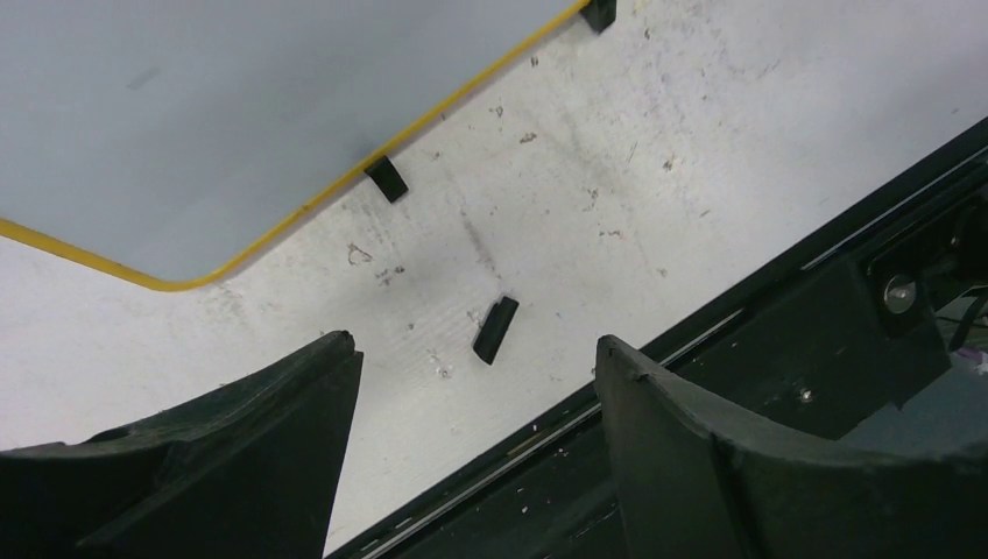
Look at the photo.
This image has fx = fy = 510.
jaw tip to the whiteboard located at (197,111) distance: 13.0 centimetres
